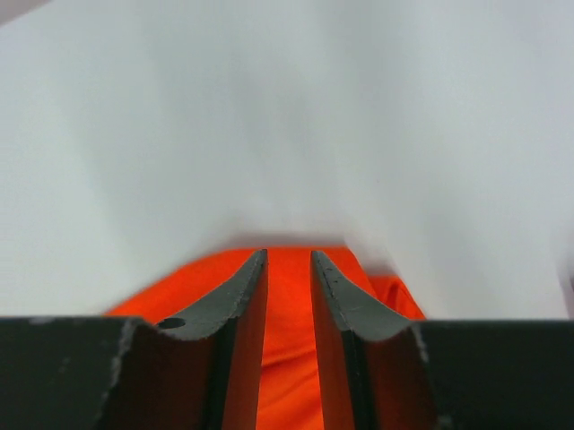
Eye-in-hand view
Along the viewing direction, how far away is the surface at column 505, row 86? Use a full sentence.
The surface at column 505, row 86 sits 23.9cm from the camera.
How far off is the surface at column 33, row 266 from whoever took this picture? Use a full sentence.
The depth of the surface at column 33, row 266 is 30.8cm.
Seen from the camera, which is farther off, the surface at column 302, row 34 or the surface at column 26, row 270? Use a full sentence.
Seen from the camera, of the surface at column 302, row 34 and the surface at column 26, row 270 the further one is the surface at column 26, row 270.
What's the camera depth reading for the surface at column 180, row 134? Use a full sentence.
The estimated depth of the surface at column 180, row 134 from the camera is 27.0cm.
